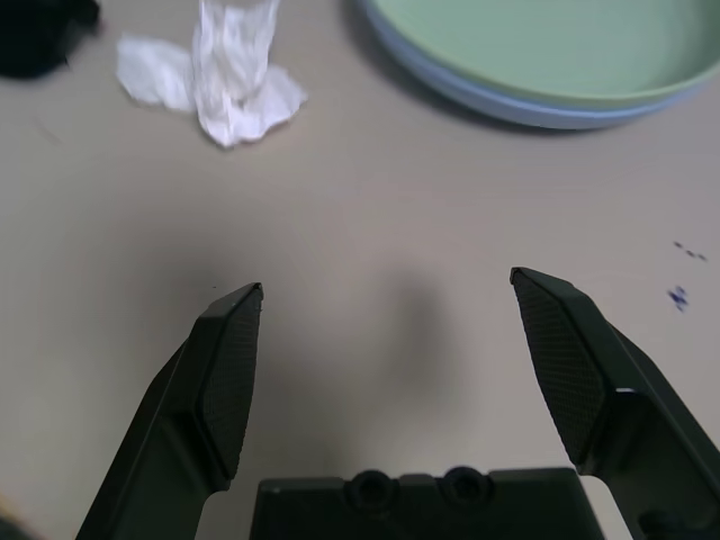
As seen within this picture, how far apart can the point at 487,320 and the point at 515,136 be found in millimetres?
104

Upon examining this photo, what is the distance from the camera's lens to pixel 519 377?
0.555 feet

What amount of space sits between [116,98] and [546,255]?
0.701ft

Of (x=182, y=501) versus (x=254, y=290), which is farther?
(x=254, y=290)

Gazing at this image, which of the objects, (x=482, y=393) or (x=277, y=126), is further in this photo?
(x=277, y=126)

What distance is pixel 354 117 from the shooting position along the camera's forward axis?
0.219 meters

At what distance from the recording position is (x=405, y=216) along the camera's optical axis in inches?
7.72

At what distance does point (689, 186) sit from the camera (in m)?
0.223

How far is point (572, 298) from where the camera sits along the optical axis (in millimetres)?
100

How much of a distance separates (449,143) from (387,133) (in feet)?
0.102

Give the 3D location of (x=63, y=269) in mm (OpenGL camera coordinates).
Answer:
(-113, 1, -171)

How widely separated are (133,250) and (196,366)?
0.108 meters

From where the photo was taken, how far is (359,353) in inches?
6.56

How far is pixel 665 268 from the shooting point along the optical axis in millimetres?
199

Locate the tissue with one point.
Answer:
(230, 79)

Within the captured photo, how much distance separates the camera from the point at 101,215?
0.182 meters

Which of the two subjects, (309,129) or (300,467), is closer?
(300,467)

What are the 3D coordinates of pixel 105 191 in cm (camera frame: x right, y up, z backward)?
(-10.6, 3.4, -18.7)
